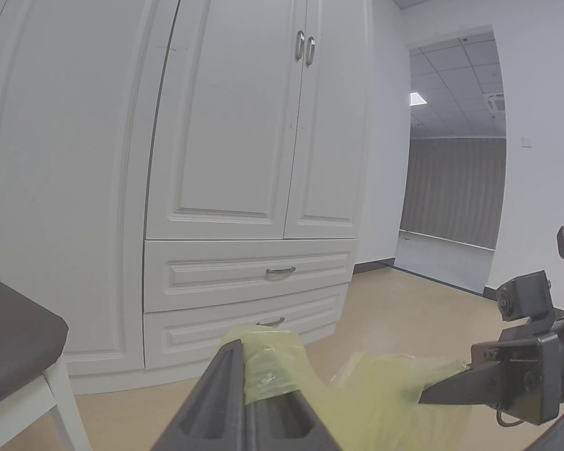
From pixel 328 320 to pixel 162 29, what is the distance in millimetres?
1106

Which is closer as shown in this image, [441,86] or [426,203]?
[441,86]

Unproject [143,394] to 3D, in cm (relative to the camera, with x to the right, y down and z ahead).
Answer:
(-36.4, 47.3, 51.3)

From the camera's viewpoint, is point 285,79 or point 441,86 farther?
point 441,86

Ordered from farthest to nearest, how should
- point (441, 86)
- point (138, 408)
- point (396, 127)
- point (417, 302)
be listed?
1. point (441, 86)
2. point (396, 127)
3. point (417, 302)
4. point (138, 408)

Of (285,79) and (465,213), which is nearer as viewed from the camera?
(285,79)

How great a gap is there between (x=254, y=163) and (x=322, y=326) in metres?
0.711

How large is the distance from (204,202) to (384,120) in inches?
78.85

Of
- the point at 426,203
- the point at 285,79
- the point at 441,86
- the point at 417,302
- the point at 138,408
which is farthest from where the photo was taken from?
the point at 426,203

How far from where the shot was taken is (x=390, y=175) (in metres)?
2.171

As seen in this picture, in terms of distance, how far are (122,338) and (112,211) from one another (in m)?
0.314

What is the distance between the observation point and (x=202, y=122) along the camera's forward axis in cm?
51.3

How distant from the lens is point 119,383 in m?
0.483

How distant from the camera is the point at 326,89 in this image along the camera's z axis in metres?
0.740

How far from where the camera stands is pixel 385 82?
193.9cm

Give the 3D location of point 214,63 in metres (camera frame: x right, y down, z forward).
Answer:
(-0.153, -0.393, 0.498)

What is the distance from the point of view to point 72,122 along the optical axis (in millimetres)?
339

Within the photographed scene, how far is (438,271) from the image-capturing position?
2495 mm

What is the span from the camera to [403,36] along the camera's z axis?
2098mm

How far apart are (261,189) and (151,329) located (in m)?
0.465

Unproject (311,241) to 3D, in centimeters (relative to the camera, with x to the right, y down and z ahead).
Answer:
(9.7, 5.1, 80.2)

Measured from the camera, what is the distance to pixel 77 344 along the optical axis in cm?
40.4

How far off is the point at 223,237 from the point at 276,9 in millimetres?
690
